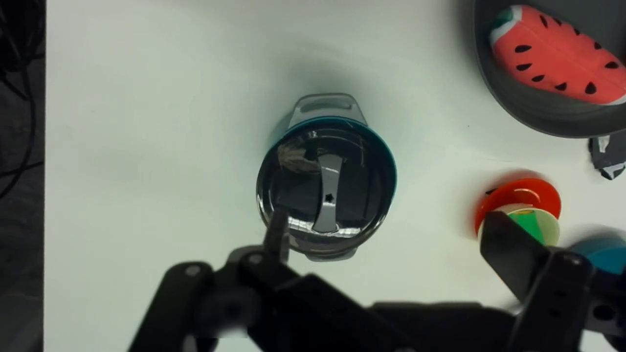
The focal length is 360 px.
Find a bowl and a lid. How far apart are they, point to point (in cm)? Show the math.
Bowl: pixel (547, 190), depth: about 40.3 cm
Lid: pixel (298, 186), depth: about 29.3 cm
Difference in the image plane: about 27.5 cm
Depth difference = 40.3 - 29.3 = 11.0 cm
Straight-line distance = sqrt(difference in the image plane^2 + depth difference^2) = sqrt(27.5^2 + 11.0^2) = 29.6 cm
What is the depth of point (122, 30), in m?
0.321
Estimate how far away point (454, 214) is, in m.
0.421
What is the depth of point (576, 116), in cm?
35.3
